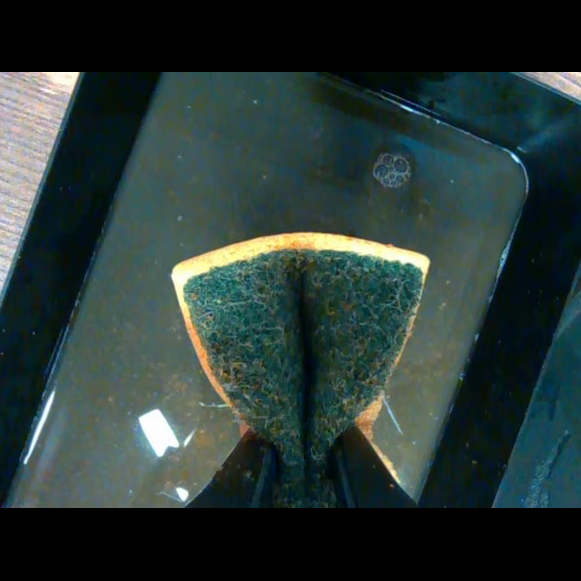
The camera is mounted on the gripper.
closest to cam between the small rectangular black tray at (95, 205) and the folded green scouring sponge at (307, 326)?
The folded green scouring sponge.
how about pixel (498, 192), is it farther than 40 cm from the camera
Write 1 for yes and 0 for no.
0
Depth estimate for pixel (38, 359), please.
Approx. 15.3 cm.
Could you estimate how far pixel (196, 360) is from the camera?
Approx. 17.1 cm.
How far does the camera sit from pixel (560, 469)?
Approx. 18.6 cm.
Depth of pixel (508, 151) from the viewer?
Approx. 17.7 cm.
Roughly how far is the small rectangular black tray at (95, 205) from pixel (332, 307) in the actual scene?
Approx. 11.4 cm.
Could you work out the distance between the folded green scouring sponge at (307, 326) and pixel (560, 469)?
Approx. 18.1 cm.
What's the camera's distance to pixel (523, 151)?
Approx. 17.3 cm.
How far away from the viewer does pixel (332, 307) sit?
Approx. 8.6 cm.
